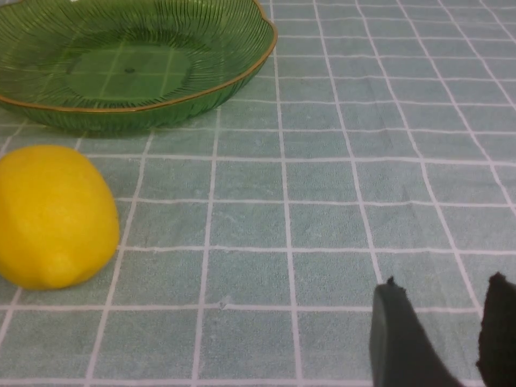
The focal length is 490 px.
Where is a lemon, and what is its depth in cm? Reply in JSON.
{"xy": [47, 210], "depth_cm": 23.2}
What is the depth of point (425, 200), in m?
0.317
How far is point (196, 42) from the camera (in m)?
0.470
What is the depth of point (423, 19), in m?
0.526
